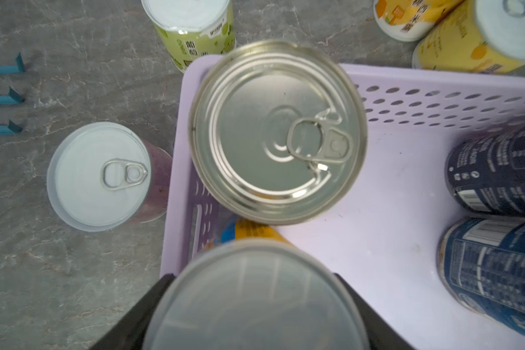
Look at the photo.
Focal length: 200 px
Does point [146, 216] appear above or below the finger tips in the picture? Above.
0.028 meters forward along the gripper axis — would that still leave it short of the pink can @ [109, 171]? Yes.
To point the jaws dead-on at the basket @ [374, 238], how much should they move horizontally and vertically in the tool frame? Right by 0.127 meters, then down by 0.056 meters.
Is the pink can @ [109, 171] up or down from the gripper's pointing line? Up.
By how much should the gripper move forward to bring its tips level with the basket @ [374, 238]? Roughly 0.085 meters.
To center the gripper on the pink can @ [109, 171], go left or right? Left.
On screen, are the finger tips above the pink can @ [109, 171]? No.
